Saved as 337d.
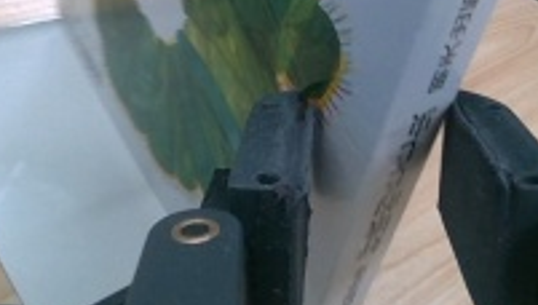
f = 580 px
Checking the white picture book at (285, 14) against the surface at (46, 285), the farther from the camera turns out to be the surface at (46, 285).
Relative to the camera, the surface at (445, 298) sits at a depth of 0.18 metres.
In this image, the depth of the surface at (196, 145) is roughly 0.16 metres.
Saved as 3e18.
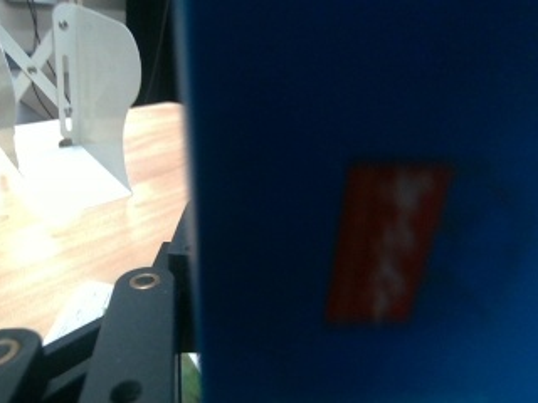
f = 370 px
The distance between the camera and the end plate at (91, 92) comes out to 0.40 metres.
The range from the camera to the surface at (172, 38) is 1.46 metres.
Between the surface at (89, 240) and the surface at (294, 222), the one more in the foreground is the surface at (294, 222).
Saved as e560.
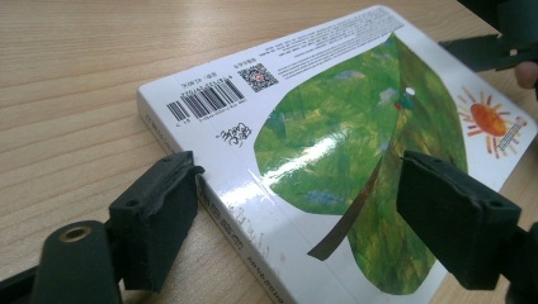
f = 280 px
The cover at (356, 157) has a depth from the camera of 0.11 metres.
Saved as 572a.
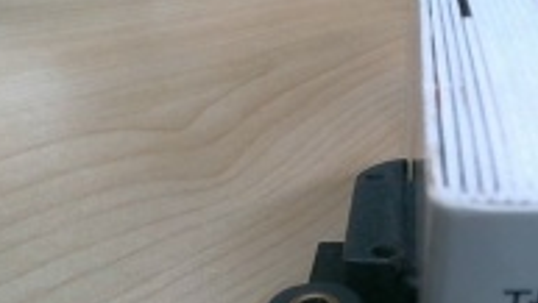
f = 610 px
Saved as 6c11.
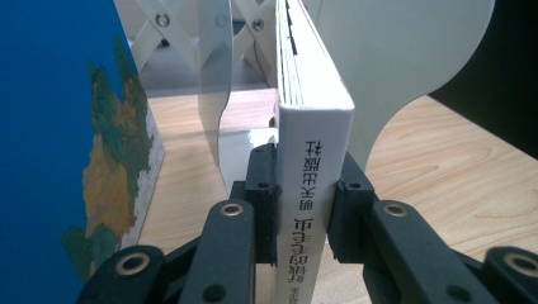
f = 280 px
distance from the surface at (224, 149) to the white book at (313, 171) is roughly 0.18 metres
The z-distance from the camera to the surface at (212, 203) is 0.20 metres.
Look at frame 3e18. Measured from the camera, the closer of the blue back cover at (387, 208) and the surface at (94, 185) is the blue back cover at (387, 208).
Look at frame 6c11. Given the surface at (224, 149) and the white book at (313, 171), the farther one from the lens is the surface at (224, 149).
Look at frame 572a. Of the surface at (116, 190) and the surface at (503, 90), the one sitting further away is the surface at (116, 190).
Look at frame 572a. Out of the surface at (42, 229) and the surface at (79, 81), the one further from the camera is the surface at (79, 81).
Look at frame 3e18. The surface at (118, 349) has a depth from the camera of 0.06 metres.
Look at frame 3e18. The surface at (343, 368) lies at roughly 0.07 metres from the camera.
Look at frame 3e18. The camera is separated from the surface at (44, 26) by 1.35 metres.
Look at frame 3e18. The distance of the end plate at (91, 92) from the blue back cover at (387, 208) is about 0.43 metres.
